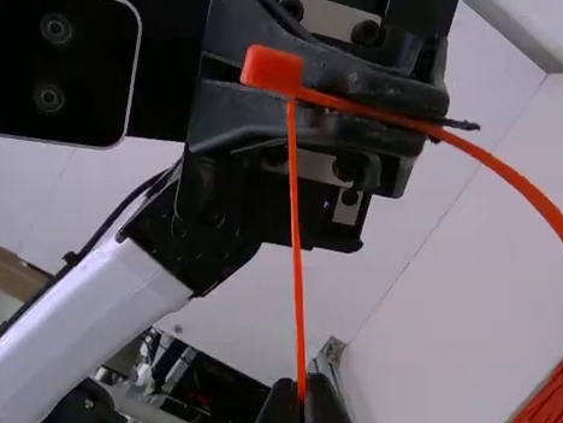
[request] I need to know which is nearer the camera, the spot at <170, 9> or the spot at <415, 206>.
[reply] spot at <170, 9>
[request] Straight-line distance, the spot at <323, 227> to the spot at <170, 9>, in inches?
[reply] 3.4
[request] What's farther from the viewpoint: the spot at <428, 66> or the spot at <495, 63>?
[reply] spot at <495, 63>
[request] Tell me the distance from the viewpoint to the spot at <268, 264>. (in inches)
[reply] 33.8
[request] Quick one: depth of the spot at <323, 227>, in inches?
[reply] 6.5
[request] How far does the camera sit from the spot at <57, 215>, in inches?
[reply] 31.6
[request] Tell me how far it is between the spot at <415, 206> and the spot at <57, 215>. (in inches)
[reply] 24.4
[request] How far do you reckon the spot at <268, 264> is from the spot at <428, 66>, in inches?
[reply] 29.6
